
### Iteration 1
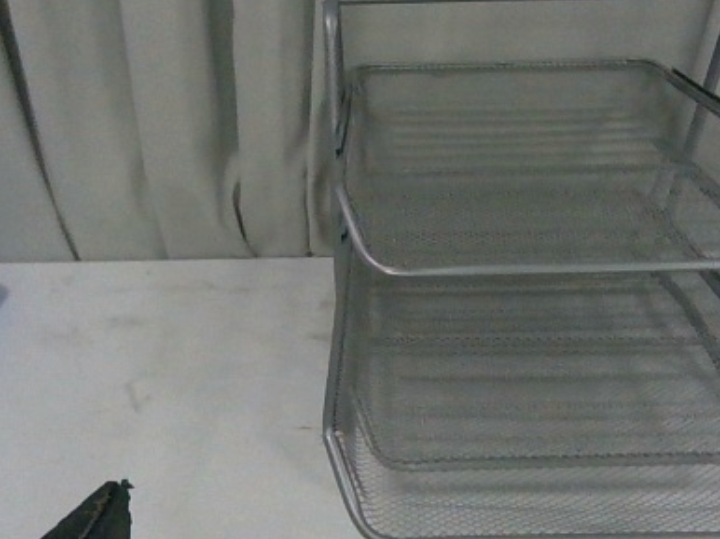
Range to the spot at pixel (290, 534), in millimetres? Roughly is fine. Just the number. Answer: 435
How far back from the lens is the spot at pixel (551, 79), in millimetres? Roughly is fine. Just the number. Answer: 672
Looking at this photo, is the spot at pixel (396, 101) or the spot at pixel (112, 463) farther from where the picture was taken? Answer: spot at pixel (396, 101)

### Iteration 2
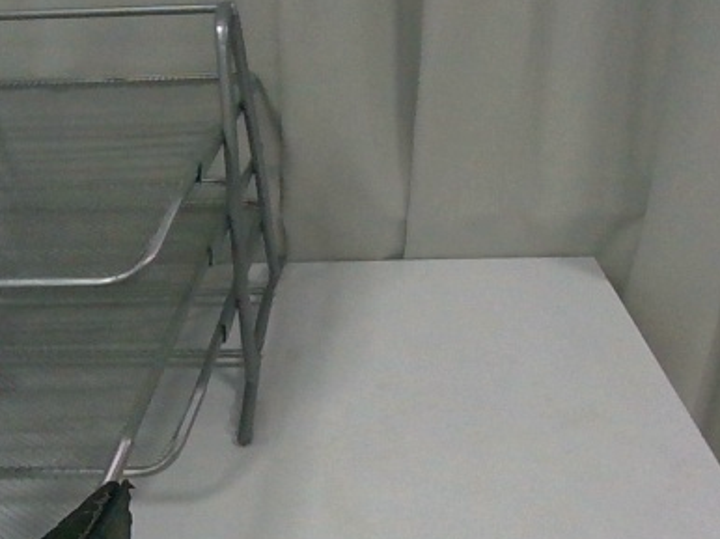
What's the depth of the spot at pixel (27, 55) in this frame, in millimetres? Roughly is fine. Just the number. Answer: 641
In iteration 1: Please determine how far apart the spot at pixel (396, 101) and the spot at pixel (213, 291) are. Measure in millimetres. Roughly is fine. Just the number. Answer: 243
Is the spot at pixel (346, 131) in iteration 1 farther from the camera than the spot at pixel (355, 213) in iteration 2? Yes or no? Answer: no
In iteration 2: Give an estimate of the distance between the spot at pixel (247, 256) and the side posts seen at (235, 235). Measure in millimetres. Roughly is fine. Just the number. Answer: 24
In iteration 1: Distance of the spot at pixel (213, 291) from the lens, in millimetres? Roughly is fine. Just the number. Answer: 701
